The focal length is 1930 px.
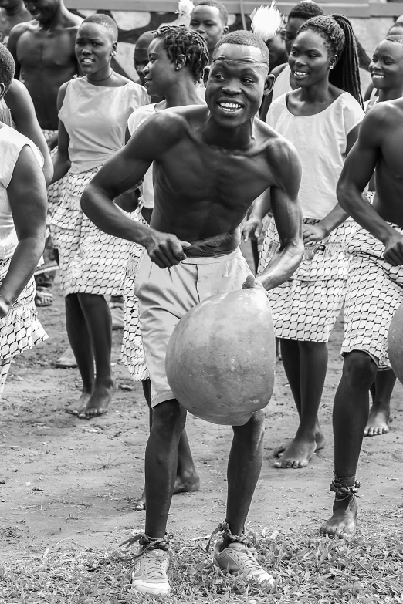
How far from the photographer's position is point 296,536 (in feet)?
26.0

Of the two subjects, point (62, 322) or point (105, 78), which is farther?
point (62, 322)

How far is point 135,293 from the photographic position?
7.38 metres

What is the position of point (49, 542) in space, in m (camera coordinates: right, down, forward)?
(-0.62, 0.99, 7.93)

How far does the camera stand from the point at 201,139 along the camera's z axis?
6980 mm

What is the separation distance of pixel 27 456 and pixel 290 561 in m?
3.02

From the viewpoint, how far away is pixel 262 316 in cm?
644

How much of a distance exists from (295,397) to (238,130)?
12.5ft

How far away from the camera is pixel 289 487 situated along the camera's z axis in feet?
30.7

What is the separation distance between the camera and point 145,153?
6953mm

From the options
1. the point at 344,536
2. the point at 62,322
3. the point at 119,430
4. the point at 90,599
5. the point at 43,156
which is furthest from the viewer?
the point at 62,322

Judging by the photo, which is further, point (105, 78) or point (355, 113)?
point (105, 78)

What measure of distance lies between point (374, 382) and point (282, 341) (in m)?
0.93

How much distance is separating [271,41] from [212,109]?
348 inches

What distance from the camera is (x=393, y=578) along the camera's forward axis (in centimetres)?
718

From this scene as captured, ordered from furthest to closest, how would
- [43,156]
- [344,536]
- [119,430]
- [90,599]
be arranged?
[119,430] → [43,156] → [344,536] → [90,599]

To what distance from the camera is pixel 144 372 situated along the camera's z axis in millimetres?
8727

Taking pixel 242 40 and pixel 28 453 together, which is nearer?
pixel 242 40

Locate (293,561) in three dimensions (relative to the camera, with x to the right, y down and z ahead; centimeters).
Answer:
(35, 100, 740)

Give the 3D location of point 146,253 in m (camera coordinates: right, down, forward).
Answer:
(-0.21, -0.19, 7.46)

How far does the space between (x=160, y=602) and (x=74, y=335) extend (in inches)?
213

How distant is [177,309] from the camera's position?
7.18 metres

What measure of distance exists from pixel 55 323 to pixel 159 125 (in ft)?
29.8
